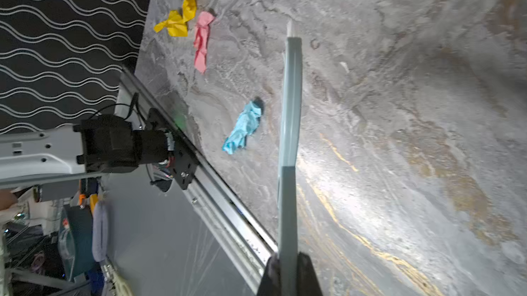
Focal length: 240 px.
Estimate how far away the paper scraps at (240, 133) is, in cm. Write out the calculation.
Physical span ~ 8.6 cm
Edge pixels: (228, 153), (258, 105)
Span in pixels = sqrt((258 - 228)**2 + (153 - 105)**2) = 57 px
Depth = focal length * physical span / span in pixels = 240 * 8.6 / 57 = 36.2 cm
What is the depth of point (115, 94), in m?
0.664
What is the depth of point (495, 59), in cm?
19.8
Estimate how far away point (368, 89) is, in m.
0.261
